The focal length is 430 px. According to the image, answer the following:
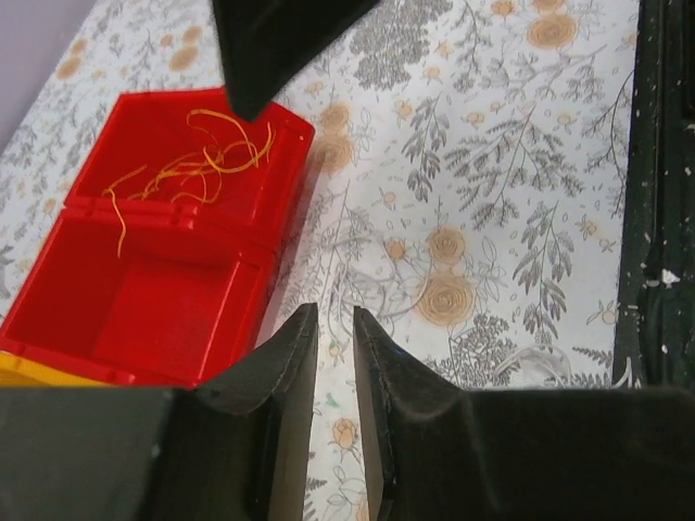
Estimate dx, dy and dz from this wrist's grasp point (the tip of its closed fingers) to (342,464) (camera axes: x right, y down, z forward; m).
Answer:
(0.004, 0.115, 0.134)

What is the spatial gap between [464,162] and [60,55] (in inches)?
24.22

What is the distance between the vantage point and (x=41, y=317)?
13.15 inches

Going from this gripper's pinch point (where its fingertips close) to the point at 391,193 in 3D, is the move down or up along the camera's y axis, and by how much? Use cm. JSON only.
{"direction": "up", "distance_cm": 7.6}

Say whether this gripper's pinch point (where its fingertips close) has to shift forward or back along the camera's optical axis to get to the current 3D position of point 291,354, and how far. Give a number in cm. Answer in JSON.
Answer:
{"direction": "back", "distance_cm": 5.2}

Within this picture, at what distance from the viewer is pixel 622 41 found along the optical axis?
343mm

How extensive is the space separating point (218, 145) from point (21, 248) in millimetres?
265

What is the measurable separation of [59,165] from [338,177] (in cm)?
36.2

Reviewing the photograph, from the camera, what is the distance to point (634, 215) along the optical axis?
0.291 meters

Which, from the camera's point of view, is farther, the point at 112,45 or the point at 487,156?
the point at 112,45

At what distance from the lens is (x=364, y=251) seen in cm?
34.0

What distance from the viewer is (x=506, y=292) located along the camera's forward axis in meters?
0.295

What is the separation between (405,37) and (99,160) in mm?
308

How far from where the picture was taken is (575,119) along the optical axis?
0.329m

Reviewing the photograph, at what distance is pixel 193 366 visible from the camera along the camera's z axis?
34.1 cm

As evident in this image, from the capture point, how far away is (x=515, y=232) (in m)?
0.309

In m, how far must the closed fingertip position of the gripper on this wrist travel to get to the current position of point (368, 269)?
0.185

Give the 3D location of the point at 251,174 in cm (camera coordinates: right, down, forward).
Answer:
(-8.3, -8.5, 40.2)

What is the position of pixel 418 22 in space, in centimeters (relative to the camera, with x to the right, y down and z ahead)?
(7.9, -24.0, 41.9)

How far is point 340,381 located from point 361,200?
5.86 inches

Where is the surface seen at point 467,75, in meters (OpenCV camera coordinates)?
(0.114, -0.168, 0.376)

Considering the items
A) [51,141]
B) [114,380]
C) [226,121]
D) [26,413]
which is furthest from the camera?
[51,141]

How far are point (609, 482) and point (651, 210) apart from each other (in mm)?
330

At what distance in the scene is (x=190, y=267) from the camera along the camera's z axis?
1.254ft

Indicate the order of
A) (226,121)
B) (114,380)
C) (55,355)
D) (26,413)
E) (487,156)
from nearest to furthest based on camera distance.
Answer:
(26,413) < (114,380) < (55,355) < (487,156) < (226,121)

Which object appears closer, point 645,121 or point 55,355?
point 55,355
